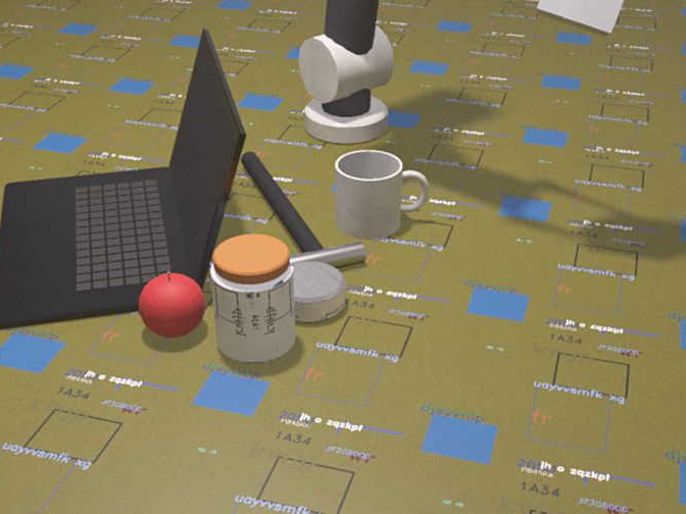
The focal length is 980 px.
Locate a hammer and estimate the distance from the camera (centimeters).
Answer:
[298,223], 125.5 centimeters

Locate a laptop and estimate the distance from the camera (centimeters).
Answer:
[120, 219], 128.8 centimeters

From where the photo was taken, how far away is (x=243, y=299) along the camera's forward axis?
100.1 cm

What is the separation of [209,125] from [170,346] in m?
0.28

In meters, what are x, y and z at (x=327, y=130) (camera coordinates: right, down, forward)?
(-0.024, -0.196, 1.504)

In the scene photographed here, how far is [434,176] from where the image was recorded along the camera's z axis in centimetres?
142.2

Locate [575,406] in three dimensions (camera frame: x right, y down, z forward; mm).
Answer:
(237, 153, 992)

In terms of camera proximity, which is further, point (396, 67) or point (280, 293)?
point (396, 67)

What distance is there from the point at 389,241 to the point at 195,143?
0.921 feet

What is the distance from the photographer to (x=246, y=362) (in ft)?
3.45

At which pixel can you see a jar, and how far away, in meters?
(253, 298), 1.000 meters

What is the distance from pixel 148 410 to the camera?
98.7 centimetres

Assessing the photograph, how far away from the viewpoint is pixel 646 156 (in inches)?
58.26

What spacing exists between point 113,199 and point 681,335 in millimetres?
753

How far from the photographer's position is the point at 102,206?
1.32 metres

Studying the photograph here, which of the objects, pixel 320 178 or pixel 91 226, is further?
pixel 320 178

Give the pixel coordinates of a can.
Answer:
[317, 292]

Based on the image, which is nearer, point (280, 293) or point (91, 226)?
point (280, 293)

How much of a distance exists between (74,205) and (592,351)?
0.71 m

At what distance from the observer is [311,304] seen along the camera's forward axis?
1.10m

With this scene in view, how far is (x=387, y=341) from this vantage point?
1086 millimetres
